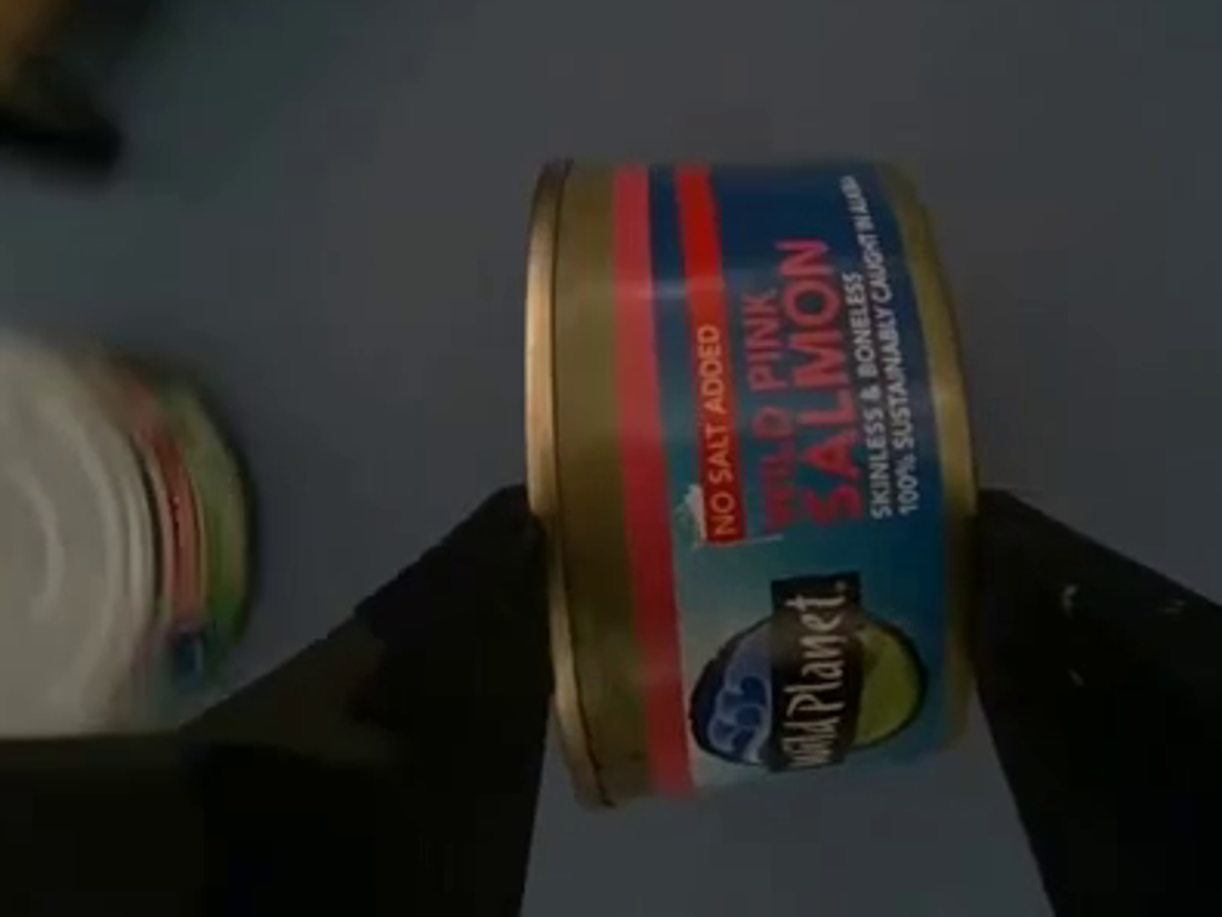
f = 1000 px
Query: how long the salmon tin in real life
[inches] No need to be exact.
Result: Roughly 3 in.
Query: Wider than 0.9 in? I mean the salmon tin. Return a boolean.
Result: True
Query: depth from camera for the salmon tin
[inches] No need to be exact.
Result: I'd say 4 in.
